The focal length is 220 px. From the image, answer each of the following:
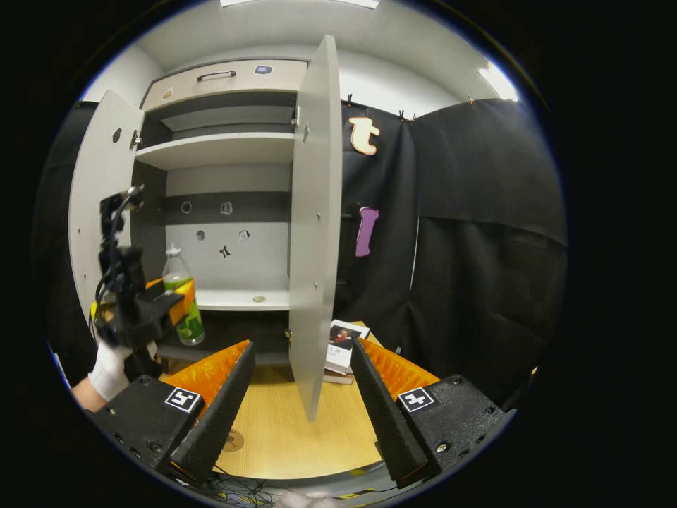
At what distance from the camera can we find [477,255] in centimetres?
86.0

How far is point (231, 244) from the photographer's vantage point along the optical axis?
0.68 metres

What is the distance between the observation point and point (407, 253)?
4.100ft

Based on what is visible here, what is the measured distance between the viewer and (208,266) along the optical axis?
2.184ft

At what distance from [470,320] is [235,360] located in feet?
3.69

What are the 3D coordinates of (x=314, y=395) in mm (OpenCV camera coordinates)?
(-29, 284, 298)

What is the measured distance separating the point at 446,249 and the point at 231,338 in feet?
3.61

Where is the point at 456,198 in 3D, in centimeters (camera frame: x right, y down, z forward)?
(63.8, -33.7, 93.8)

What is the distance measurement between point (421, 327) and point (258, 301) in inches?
41.40

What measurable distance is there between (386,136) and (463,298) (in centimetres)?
111.8

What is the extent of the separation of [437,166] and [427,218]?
14.53 inches

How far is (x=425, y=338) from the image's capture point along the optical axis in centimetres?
113.3

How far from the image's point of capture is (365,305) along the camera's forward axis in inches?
49.41

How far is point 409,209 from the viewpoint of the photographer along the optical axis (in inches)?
47.11

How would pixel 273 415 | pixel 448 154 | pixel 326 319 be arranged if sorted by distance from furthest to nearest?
1. pixel 448 154
2. pixel 273 415
3. pixel 326 319

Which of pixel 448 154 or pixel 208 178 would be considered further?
pixel 448 154

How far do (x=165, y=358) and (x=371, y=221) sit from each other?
1176 mm

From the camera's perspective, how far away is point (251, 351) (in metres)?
0.13

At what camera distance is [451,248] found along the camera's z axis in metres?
1.01

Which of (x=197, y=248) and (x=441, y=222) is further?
(x=441, y=222)

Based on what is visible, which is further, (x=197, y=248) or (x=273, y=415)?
(x=197, y=248)

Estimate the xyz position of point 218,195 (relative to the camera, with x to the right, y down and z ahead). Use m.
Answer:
(-0.403, -0.241, 0.629)

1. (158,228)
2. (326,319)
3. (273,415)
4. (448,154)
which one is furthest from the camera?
(448,154)
